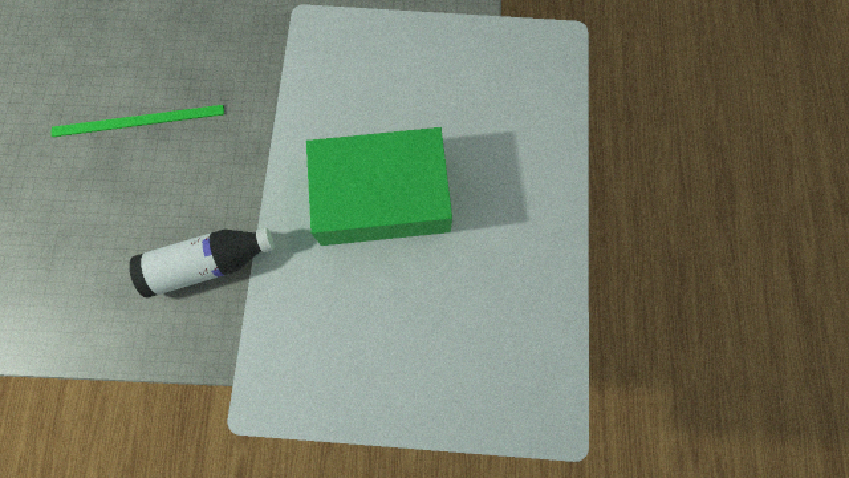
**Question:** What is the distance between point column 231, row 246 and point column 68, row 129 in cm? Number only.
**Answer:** 32.6

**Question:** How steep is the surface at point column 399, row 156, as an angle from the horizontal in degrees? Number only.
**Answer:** 0

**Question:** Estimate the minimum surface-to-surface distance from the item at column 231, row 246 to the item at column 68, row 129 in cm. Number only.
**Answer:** 18.3

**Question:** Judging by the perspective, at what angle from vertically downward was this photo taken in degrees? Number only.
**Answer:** 15

